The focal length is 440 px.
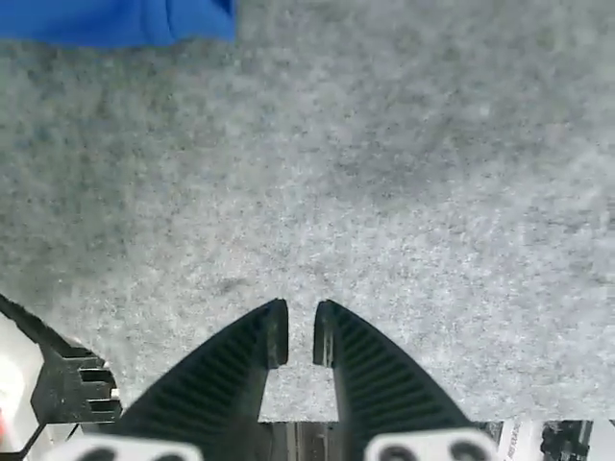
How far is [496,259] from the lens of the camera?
17.4 cm

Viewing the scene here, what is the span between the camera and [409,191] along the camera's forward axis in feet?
0.521

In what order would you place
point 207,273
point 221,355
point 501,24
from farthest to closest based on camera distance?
point 207,273 > point 501,24 > point 221,355

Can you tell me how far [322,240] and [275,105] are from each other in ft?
0.176

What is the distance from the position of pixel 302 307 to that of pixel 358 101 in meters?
0.086

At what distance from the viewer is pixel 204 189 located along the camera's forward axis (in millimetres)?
156

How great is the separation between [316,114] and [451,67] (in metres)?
0.045

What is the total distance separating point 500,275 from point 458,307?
0.021 meters

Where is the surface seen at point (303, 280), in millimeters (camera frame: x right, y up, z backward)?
(0, -22, -175)

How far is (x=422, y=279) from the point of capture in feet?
0.581

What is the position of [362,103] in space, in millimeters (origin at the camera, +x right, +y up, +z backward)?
(20, 41, -145)

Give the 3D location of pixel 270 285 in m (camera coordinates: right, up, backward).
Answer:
(-0.013, -0.024, -0.175)

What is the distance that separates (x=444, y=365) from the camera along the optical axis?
19.8cm

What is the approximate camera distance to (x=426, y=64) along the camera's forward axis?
0.140m

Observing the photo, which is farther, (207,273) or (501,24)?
(207,273)

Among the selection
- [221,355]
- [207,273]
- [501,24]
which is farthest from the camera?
[207,273]

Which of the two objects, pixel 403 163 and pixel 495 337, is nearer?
pixel 403 163

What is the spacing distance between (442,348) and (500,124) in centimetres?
9.9

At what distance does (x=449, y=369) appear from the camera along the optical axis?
19.9cm

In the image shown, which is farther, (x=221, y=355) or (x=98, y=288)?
(x=98, y=288)

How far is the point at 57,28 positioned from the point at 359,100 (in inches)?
3.71

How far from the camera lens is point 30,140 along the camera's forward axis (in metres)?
0.146

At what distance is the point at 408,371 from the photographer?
9.7 centimetres
